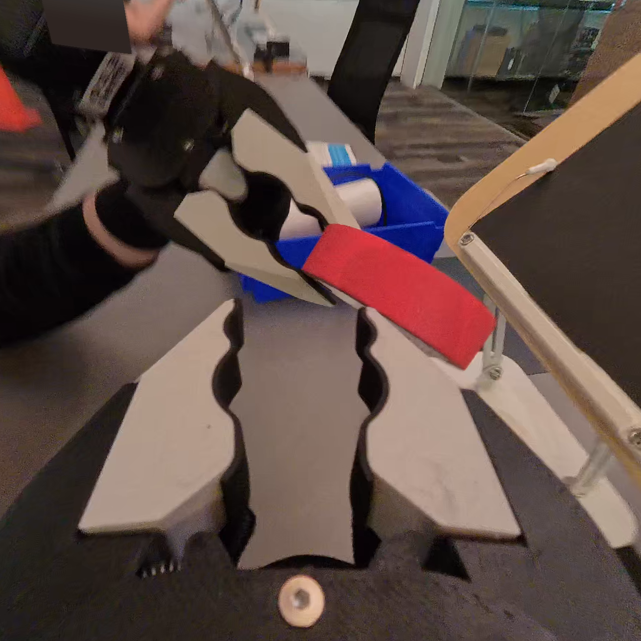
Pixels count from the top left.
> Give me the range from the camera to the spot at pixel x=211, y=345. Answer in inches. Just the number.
4.1
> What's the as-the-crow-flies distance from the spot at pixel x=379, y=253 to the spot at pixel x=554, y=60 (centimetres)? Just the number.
556.4
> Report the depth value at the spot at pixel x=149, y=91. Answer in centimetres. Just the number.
20.8
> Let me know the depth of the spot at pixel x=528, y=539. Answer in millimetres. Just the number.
61
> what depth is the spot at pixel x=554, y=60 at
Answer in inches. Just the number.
171.6
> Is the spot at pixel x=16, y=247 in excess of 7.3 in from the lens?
Yes.
